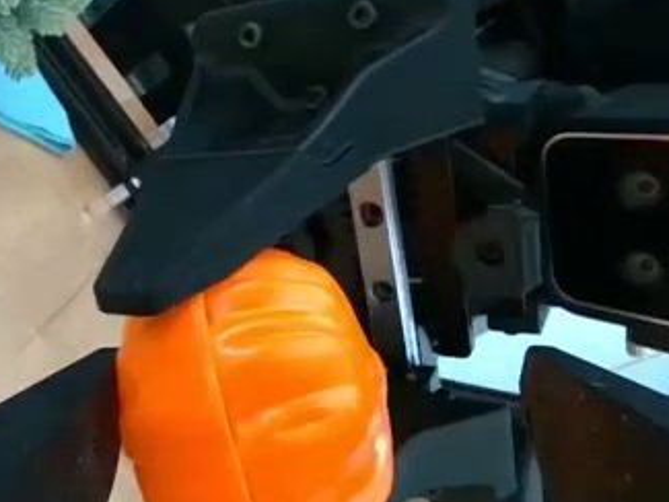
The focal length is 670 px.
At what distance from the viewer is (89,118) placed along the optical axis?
0.497 meters

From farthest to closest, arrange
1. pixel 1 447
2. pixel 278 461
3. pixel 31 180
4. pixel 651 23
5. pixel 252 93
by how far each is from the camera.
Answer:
pixel 31 180 > pixel 651 23 > pixel 252 93 > pixel 278 461 > pixel 1 447

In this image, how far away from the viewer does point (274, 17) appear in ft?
0.475

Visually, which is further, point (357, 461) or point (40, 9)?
point (40, 9)

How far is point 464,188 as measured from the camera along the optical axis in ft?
0.550

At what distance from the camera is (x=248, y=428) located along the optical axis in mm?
93

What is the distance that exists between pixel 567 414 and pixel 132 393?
0.193ft

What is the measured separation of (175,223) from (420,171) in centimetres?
7.7

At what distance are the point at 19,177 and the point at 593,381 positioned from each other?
39.0cm

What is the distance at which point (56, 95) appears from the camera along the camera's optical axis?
1.578 feet

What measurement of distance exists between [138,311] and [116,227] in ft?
1.329

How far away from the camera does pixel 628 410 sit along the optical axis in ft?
0.275

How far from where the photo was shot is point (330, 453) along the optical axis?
0.096 m

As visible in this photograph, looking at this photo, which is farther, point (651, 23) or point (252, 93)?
point (651, 23)

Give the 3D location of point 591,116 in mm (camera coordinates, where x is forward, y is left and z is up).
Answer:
(158, -57, 30)

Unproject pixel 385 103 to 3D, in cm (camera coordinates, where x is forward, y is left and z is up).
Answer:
(12.7, -0.9, 2.7)

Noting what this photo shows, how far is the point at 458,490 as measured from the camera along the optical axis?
0.567 feet

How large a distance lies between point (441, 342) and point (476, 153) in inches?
1.98

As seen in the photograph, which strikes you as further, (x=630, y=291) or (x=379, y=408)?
(x=630, y=291)

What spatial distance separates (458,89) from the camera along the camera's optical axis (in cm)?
13.6

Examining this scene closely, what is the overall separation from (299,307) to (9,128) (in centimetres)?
38.2

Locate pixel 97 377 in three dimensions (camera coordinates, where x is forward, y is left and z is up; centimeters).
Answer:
(8.5, 3.1, -1.7)

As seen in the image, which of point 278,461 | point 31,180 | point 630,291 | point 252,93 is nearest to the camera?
point 278,461
